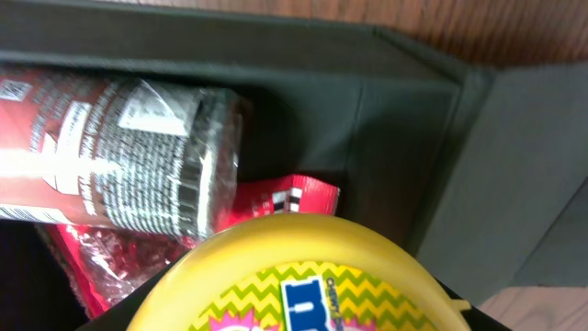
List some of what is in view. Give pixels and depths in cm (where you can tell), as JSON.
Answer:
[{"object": "container wall", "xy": [275, 46]}, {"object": "yellow round candy tub", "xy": [294, 275], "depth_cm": 6.0}, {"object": "can", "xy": [120, 157], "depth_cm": 10.2}]

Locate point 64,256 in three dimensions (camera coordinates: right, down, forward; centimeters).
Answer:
(-12.7, 5.1, 16.5)

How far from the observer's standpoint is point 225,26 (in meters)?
0.129

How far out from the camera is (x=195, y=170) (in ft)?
0.341

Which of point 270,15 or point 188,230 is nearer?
point 188,230

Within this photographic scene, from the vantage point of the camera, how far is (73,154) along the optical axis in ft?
0.325

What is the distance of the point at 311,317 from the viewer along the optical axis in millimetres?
57

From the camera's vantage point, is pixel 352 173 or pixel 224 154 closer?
pixel 224 154

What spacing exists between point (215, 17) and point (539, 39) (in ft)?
0.535

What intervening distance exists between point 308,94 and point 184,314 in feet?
0.400

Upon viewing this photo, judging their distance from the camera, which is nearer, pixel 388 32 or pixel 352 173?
pixel 388 32

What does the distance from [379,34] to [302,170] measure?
0.276 ft

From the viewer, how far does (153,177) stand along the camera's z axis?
0.338 ft

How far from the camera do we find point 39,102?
9.9 cm

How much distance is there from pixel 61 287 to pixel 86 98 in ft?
0.441

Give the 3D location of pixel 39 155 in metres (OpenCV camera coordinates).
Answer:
(-0.083, -0.003, 0.097)

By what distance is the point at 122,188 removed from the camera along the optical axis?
0.339 ft

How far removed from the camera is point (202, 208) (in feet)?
0.350
